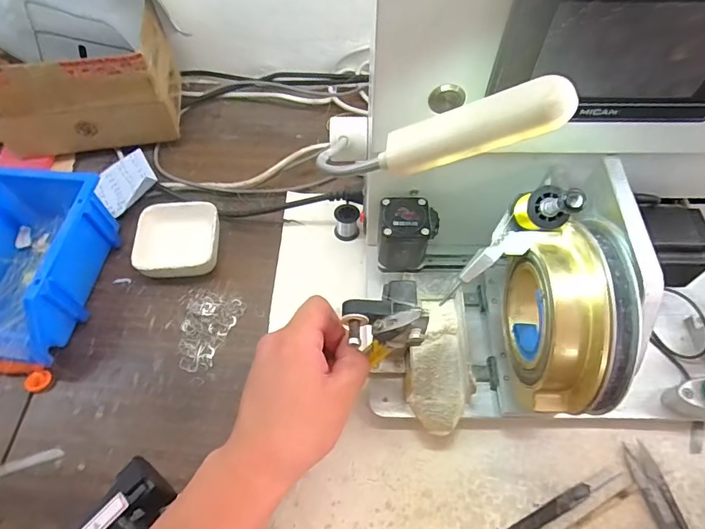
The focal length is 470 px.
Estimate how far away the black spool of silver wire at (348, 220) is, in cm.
50.4
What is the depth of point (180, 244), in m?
0.477
